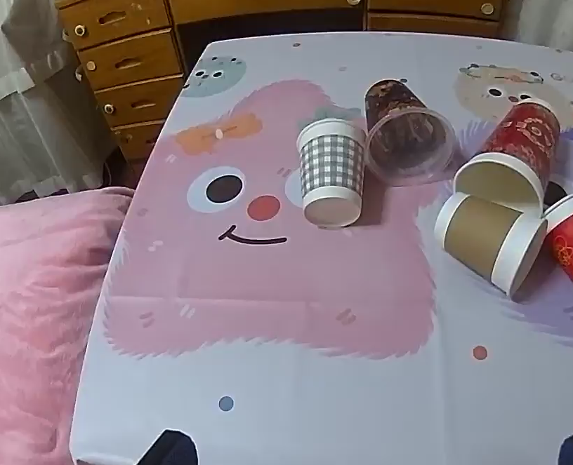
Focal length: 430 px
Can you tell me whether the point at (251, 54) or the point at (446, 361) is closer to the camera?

The point at (446, 361).

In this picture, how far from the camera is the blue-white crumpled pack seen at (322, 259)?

The camera can't see the blue-white crumpled pack from here.

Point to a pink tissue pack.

There isn't a pink tissue pack in this view.

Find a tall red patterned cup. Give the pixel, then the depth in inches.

(516, 156), 16.7 inches

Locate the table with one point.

(322, 407)

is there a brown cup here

Yes.

